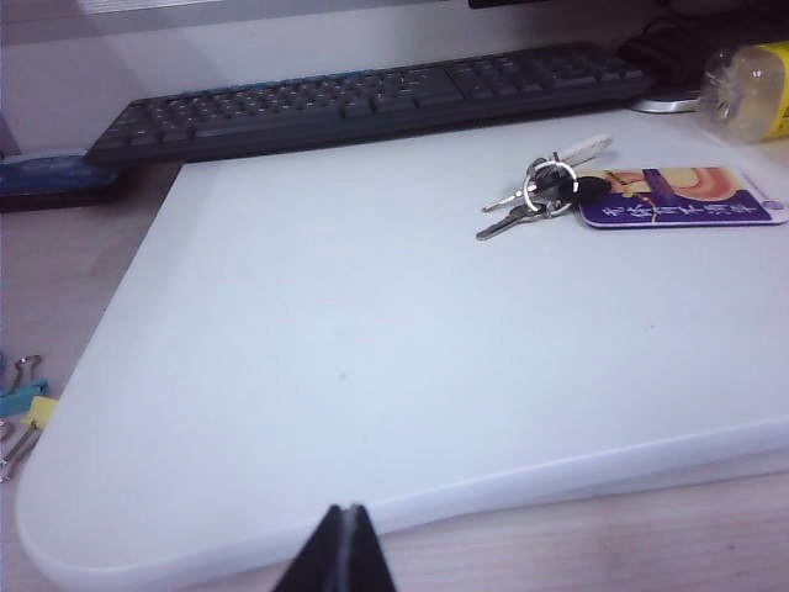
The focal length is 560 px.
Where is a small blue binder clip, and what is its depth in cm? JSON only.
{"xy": [17, 397], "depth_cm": 31.1}
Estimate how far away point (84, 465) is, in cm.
21.2
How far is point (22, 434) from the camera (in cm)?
30.1
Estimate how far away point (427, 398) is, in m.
0.23
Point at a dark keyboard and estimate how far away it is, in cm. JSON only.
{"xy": [264, 117], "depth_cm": 44.8}
